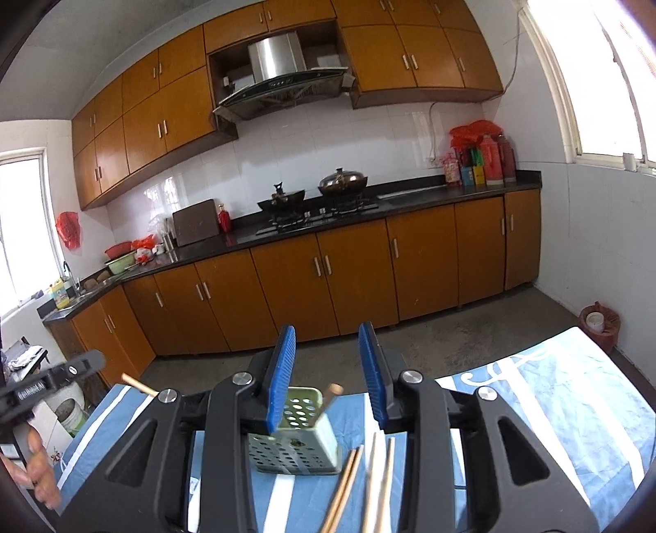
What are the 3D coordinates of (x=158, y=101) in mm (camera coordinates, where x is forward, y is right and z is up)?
(1200, -1198, 1162)

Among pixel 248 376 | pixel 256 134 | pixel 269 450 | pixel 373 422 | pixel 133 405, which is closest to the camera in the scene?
pixel 248 376

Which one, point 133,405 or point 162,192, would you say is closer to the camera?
point 133,405

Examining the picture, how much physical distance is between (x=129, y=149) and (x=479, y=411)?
218.1 cm

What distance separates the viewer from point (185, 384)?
138.7cm

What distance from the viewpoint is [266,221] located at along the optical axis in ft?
5.89

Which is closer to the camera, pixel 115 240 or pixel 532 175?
pixel 532 175

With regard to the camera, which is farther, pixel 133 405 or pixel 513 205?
pixel 513 205

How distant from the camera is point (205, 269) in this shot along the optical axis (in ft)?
4.57

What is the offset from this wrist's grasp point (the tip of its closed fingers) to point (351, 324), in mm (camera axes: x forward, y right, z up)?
(1398, 146, -324)

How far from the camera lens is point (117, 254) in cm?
163.8

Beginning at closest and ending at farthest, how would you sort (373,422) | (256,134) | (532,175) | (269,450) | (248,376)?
(248,376) < (269,450) < (373,422) < (532,175) < (256,134)

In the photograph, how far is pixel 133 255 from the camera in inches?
69.49

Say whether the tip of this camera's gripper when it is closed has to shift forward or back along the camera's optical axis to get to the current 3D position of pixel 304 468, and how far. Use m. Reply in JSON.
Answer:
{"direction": "forward", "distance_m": 0.139}

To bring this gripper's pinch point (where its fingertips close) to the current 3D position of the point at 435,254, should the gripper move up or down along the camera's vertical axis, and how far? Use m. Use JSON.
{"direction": "up", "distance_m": 0.102}

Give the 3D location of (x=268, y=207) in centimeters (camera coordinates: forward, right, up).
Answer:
(147.5, -35.7, 35.6)

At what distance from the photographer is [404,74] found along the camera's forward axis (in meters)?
1.19

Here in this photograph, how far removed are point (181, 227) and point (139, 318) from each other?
818 millimetres

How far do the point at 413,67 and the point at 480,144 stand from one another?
0.69 metres

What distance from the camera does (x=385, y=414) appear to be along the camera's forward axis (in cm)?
6.7

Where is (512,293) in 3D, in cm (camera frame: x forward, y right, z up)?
(150.4, 136.6, -20.4)

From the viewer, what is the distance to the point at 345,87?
139.8 centimetres

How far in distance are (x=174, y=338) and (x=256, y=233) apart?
1032 mm

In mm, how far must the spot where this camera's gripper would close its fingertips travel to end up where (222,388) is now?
69

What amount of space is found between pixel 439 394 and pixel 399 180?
1900 millimetres

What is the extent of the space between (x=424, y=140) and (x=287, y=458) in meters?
2.01

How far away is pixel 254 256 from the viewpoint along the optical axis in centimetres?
136.9
